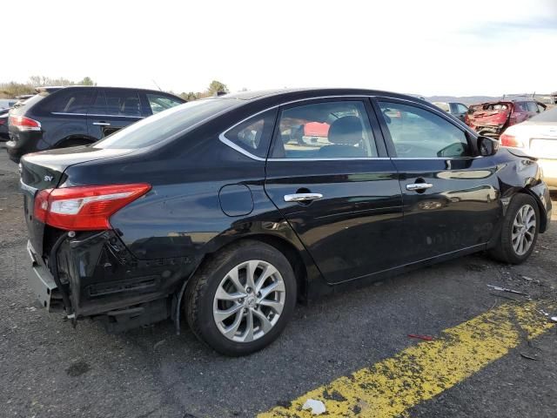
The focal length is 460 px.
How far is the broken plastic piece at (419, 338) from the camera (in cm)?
303.9
